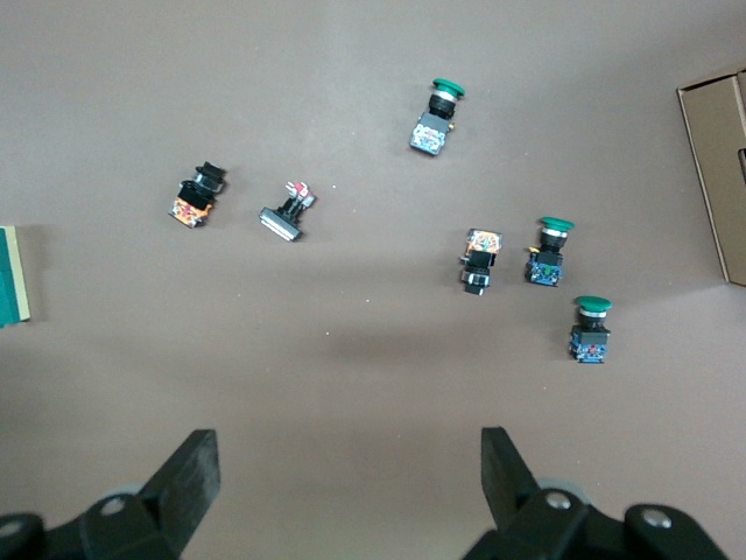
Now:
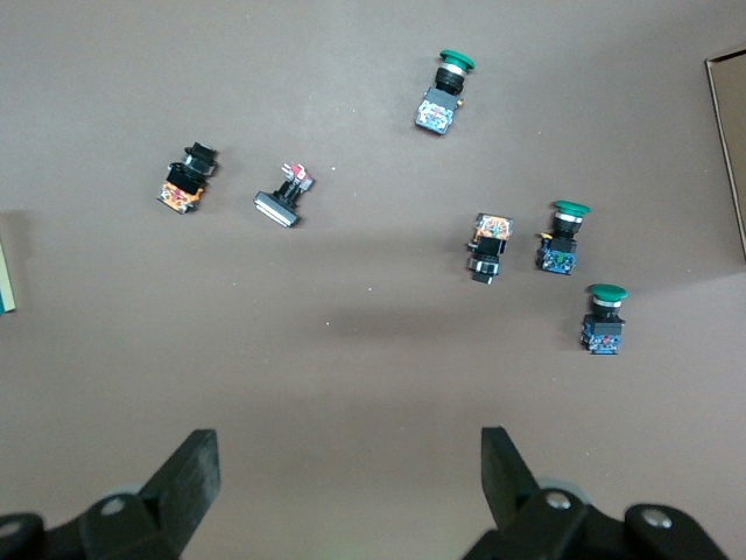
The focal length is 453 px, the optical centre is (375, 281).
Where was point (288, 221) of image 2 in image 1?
[291, 235]
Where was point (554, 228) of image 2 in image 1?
[541, 242]
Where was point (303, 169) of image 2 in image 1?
[306, 187]
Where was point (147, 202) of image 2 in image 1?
[159, 217]
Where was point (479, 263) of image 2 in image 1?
[471, 275]
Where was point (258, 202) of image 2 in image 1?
[263, 217]
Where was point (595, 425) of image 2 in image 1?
[584, 433]
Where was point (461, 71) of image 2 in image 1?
[452, 98]
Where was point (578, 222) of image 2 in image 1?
[564, 236]
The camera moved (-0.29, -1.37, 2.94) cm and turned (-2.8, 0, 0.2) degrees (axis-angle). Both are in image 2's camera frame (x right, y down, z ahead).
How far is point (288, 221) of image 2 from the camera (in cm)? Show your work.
In image 1: (291, 235)
Lens distortion: small
With the camera's turn undone = (291, 235) rotated by (2.8, 0, -0.2) degrees = (290, 213)
Parallax in y = 213 − 221 = -8 px, too small to triangulate
Depth ≈ 49.6 cm
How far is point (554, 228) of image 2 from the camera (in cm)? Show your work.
In image 1: (541, 242)
Lens distortion: small
With the camera's turn undone = (541, 242) rotated by (2.8, 0, -0.2) degrees = (542, 219)
Parallax in x = 542 − 554 = -12 px
Pixels from centre = 542 − 375 = 167 px
Depth = (focal length × move right − pixels from centre × move ahead) / parallax = (453 × (-0.29) − 167 × 2.94) / (-12) = (-131.37 − 490.98) / (-12) = -622.35 / (-12) = 51.9 cm
